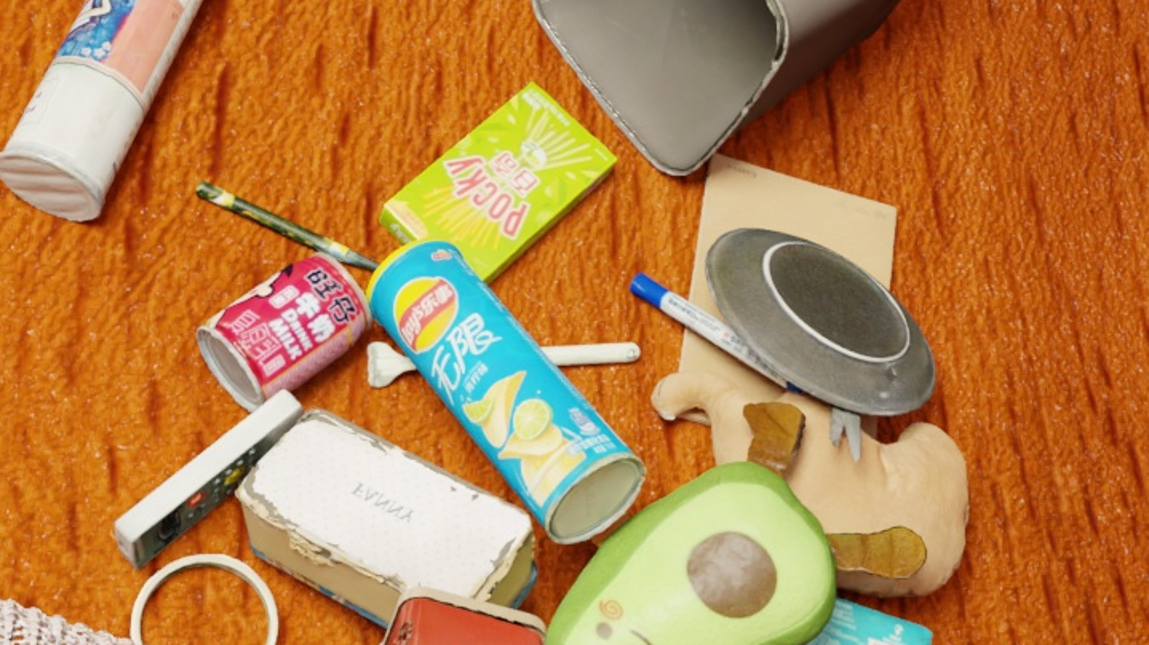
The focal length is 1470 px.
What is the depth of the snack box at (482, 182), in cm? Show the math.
Edge pixels: (400, 241), (555, 100)
True span across the line of sight ≈ 14.6 cm
Span in the image = √((555 − 400)² + (241 − 100)²) = 210 px
Depth = focal length × true span ÷ span in the image = 1470 × 14.6 ÷ 210 = 102.2 cm
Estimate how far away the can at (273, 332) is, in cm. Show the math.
Edge pixels: (216, 378), (355, 279)
True span across the line of sight ≈ 10.7 cm
Span in the image = √((355 − 216)² + (378 − 279)²) = 171 px
Depth = focal length × true span ÷ span in the image = 1470 × 10.7 ÷ 171 = 92.0 cm
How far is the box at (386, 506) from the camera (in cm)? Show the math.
Edge pixels: (253, 468), (520, 606)
True span across the line of sight ≈ 17.6 cm
Span in the image = √((520 − 253)² + (606 − 468)²) = 301 px
Depth = focal length × true span ÷ span in the image = 1470 × 17.6 ÷ 301 = 86.0 cm
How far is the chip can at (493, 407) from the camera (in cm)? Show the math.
Edge pixels: (387, 259), (616, 523)
True span across the line of sight ≈ 21.3 cm
Span in the image = √((616 − 387)² + (523 − 259)²) = 349 px
Depth = focal length × true span ÷ span in the image = 1470 × 21.3 ÷ 349 = 89.7 cm
